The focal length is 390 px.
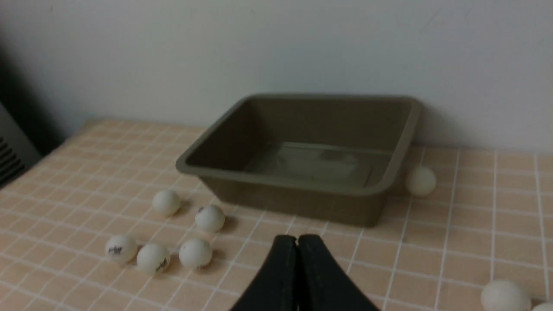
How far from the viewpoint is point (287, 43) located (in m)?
0.608

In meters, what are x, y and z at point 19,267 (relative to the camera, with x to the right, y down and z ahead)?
(-0.387, 0.153, 0.571)

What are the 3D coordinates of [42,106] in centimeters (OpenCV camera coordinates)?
(-65.2, -15.2, 106.0)

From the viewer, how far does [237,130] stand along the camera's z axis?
65.3 cm

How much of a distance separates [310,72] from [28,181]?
0.598 meters

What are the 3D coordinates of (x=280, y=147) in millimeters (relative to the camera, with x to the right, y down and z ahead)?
(-8, -27, 689)

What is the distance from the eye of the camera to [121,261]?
0.516 meters

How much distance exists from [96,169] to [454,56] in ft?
2.149

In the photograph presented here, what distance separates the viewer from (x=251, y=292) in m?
0.084

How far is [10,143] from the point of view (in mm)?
1071

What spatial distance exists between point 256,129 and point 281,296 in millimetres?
620

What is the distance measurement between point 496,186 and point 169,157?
21.54 inches

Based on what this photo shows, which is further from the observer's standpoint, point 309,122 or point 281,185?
point 309,122

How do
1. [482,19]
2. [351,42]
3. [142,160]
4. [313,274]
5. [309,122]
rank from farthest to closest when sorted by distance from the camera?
[142,160] → [309,122] → [351,42] → [482,19] → [313,274]

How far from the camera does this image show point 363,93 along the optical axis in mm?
604

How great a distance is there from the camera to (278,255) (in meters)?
0.100

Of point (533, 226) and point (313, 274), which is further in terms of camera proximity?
point (533, 226)

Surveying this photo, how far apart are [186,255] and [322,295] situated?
0.419 m

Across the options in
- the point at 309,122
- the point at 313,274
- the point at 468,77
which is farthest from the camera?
the point at 309,122

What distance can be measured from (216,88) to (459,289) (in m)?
0.527

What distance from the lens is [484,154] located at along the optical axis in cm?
55.9

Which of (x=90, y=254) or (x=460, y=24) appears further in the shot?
(x=90, y=254)

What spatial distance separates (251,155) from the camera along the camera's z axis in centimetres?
67.8
